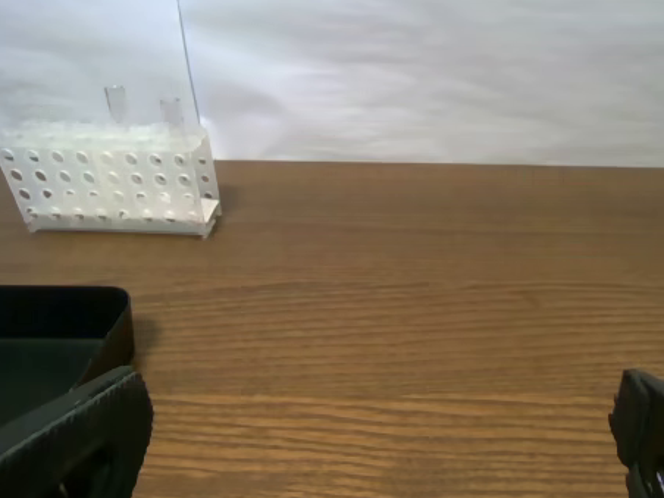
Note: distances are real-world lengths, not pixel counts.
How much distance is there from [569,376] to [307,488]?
0.621 feet

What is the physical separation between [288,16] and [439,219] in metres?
0.282

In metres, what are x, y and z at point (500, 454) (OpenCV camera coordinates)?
(0.098, 0.120, 0.270)

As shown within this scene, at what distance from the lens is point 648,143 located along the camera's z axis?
0.582m

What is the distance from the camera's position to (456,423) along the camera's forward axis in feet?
0.952

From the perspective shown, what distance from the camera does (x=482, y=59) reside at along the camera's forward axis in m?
0.545

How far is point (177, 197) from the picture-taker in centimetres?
46.2

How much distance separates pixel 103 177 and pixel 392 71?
1.085 ft

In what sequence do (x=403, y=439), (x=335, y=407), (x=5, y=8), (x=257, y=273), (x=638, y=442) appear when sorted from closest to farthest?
(x=638, y=442) < (x=403, y=439) < (x=335, y=407) < (x=257, y=273) < (x=5, y=8)

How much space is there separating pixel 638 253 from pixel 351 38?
383 mm

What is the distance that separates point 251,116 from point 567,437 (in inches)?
19.50

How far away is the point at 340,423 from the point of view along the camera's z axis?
0.295 metres

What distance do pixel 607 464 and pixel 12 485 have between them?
0.961 ft

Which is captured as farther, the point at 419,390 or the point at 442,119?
the point at 442,119

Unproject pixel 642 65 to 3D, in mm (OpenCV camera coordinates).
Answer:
(368, -219, 531)

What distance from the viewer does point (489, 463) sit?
26.6 centimetres

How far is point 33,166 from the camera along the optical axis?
0.461 m

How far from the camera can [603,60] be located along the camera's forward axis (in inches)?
21.00

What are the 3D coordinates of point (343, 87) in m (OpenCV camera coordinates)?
(0.014, -0.194, 0.578)

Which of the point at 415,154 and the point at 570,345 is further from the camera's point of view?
the point at 415,154

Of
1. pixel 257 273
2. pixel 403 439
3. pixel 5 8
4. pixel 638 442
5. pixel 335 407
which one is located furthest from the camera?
pixel 5 8

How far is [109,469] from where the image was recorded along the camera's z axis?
0.288 ft

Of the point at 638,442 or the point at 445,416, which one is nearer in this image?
the point at 638,442
